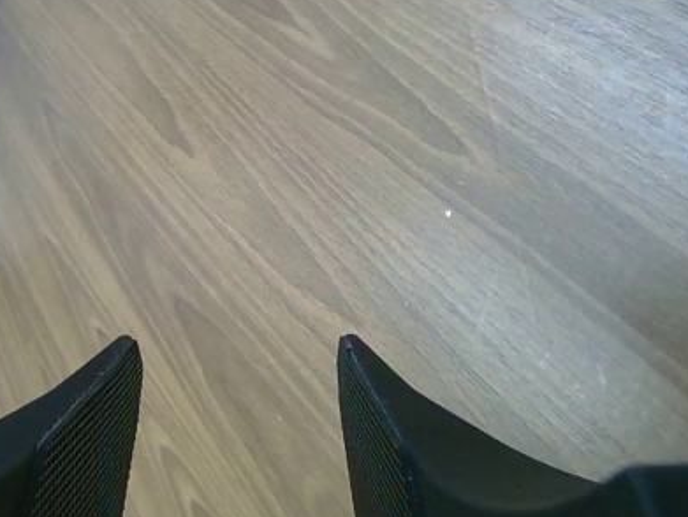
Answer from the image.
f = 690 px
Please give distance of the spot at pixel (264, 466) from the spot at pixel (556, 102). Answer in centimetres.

18.2

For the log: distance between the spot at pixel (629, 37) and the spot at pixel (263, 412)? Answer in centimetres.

19.3

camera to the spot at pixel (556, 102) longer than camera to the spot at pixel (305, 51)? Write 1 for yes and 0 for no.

0

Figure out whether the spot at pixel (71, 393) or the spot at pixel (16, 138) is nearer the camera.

spot at pixel (71, 393)

